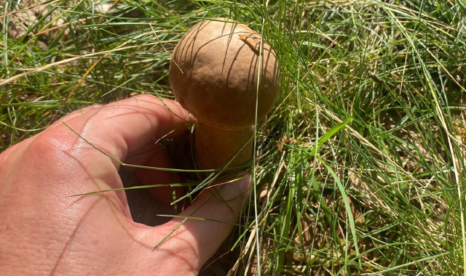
Q1. For my lab report, what is the width of the mushroom seen at (223, 88) (mm)?
A1. 51 mm.

Q2. Can you estimate how far the mushroom stem seen at (222, 147) is from the mushroom seen at (223, 88) (mm)?
A2. 60 mm.

